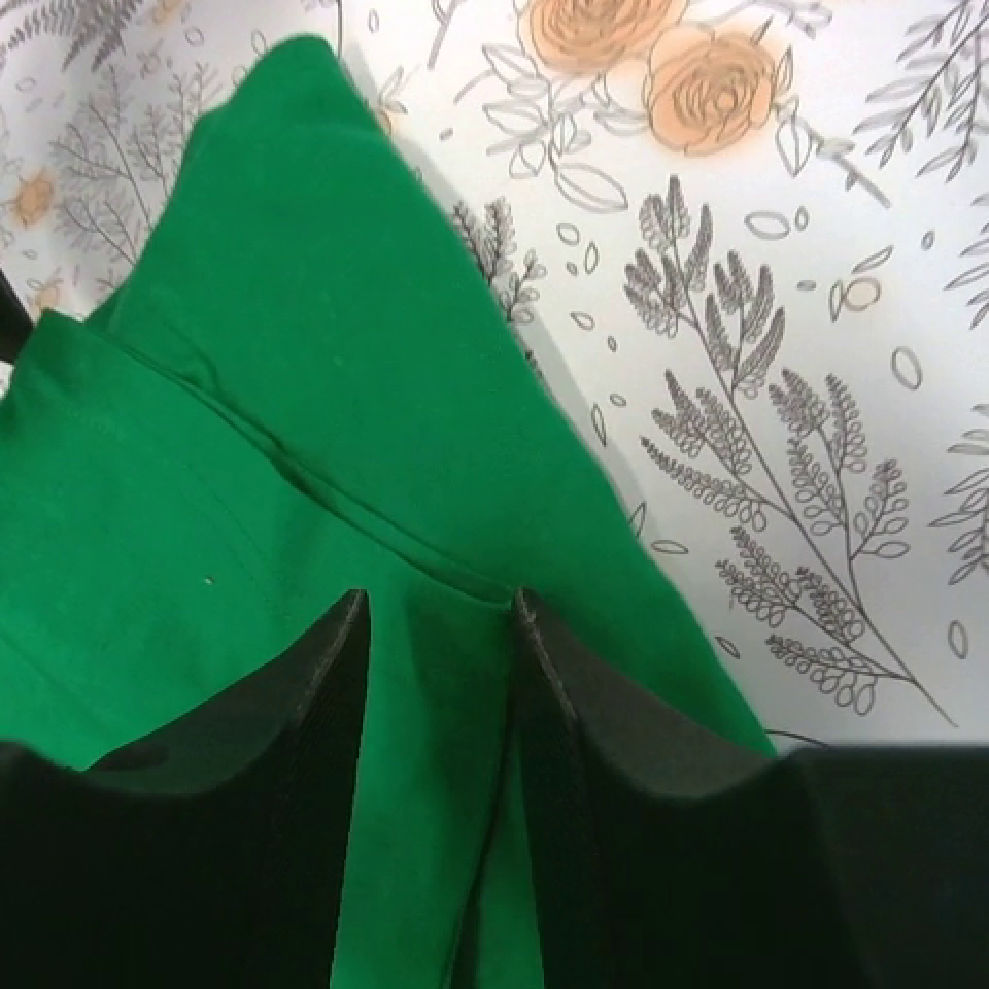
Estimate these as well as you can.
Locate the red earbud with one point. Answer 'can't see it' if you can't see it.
can't see it
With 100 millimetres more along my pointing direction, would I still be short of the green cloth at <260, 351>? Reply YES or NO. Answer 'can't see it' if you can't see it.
NO
